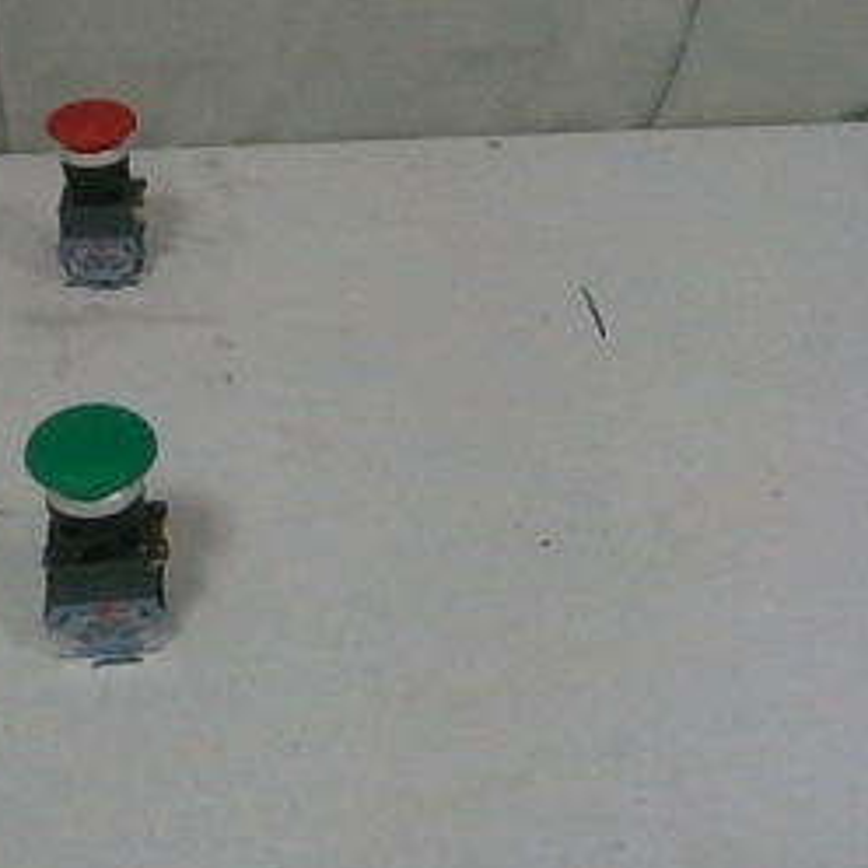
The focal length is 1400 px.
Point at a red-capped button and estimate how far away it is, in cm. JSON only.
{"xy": [92, 124], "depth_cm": 58.0}
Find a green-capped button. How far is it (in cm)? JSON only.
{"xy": [92, 449], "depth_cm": 39.6}
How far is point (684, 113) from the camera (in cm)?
71.5
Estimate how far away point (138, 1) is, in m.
0.66
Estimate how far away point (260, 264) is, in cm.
62.3
